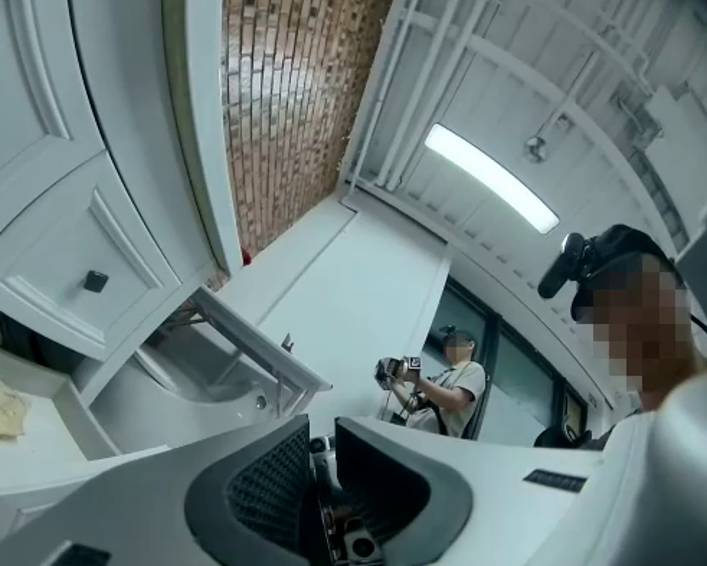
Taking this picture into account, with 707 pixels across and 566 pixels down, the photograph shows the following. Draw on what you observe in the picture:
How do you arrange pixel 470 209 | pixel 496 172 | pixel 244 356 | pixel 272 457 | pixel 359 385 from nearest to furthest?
1. pixel 272 457
2. pixel 244 356
3. pixel 359 385
4. pixel 496 172
5. pixel 470 209

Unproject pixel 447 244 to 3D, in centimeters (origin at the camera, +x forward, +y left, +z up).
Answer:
(223.9, -98.7, 41.8)

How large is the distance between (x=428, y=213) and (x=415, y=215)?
0.473ft

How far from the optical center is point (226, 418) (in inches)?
22.58

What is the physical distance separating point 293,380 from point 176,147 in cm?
77.6

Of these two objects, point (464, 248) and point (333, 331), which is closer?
point (333, 331)

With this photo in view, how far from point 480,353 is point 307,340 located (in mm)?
2049

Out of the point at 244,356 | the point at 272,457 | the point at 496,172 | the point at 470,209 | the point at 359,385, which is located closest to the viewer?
the point at 272,457

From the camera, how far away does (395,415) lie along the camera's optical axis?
1203mm

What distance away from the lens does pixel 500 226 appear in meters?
1.973

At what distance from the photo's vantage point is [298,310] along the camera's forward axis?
138.6cm

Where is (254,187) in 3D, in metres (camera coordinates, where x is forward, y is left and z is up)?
(1.078, 0.530, 0.534)

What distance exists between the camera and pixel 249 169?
95.5 centimetres

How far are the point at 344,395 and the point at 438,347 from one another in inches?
47.24

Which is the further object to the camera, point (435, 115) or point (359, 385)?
point (435, 115)

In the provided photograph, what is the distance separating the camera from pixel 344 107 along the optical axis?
4.376 feet

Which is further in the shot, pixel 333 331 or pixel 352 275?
pixel 352 275

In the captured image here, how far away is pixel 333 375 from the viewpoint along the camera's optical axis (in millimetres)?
1237

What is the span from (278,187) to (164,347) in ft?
3.839

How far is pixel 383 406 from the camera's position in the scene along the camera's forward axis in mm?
1216

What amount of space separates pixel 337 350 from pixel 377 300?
1.644 feet

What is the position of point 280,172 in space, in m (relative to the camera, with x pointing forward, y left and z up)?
(1.199, 0.425, 0.677)

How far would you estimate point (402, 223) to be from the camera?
217.3 centimetres
